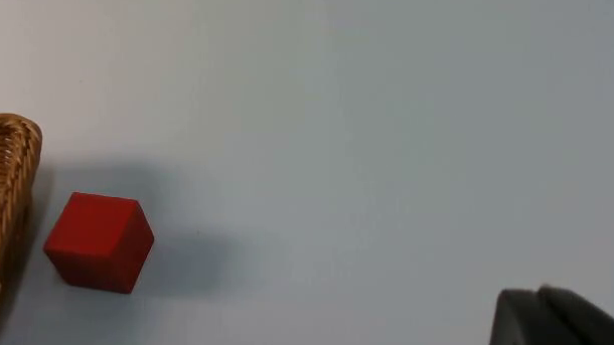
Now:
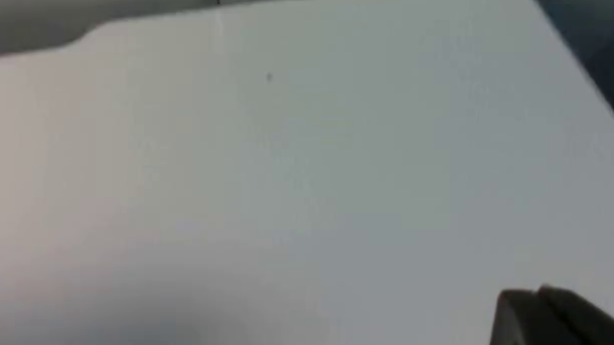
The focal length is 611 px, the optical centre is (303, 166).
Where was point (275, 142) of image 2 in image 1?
[356, 32]
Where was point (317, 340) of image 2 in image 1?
[396, 174]
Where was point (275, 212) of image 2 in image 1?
[355, 82]
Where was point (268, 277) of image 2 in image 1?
[348, 128]
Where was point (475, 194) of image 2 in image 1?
[556, 66]
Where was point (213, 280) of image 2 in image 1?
[296, 130]
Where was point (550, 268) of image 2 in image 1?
out of view
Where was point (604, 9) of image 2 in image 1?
out of view
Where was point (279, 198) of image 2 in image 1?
[359, 72]
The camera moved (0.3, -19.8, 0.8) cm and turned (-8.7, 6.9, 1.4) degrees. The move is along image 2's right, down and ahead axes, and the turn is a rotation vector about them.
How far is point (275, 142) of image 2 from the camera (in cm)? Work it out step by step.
Same point in image 1: (356, 32)
Lens distortion: small
With the camera's turn undone = (356, 32) rotated by (8.7, -6.9, -1.4) degrees = (278, -69)
Parallax in y = -69 - 142 = -211 px
Pixels from centre = -69 - 166 = -235 px
Depth = (focal length * move down - pixels from centre * move ahead) / parallax = (611 * (-19.8) - (-235) * 0.8) / (-211) = (-12097.8 - (-188)) / (-211) = -11909.8 / (-211) = 56.4 cm
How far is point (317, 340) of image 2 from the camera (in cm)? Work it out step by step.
Same point in image 1: (396, 174)
Lens distortion: small
With the camera's turn undone = (396, 174) rotated by (8.7, -6.9, -1.4) degrees = (321, 80)
Parallax in y = 80 - 340 = -260 px
Pixels from centre = 80 - 166 = -86 px
Depth = (focal length * move down - pixels from centre * move ahead) / parallax = (611 * (-19.8) - (-86) * 0.8) / (-260) = (-12097.8 - (-68.8)) / (-260) = -12029 / (-260) = 46.3 cm
